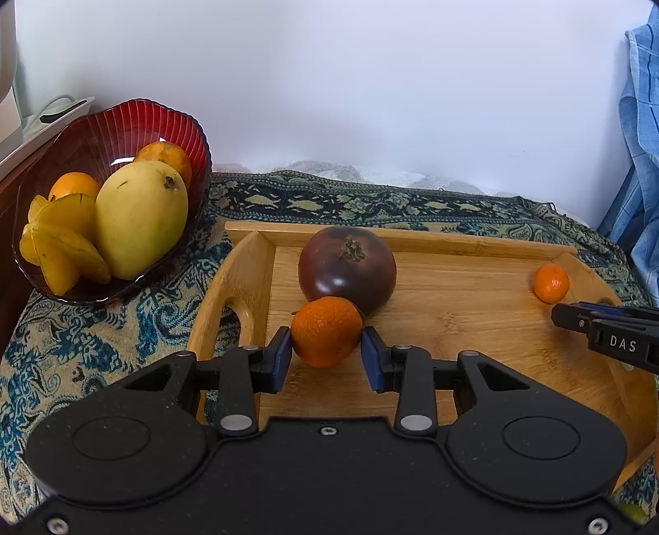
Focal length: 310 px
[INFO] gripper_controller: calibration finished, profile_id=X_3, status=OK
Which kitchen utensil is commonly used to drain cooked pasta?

A colander

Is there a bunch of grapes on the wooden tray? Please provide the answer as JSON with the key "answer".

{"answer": "no"}

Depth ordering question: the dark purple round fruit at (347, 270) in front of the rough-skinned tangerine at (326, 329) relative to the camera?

no

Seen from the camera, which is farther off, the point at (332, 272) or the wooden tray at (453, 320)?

the wooden tray at (453, 320)

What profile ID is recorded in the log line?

The recorded profile ID is X_3.

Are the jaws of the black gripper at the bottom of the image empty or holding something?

The jaws are holding something.

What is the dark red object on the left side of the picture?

It is a ribbed glass bowl.

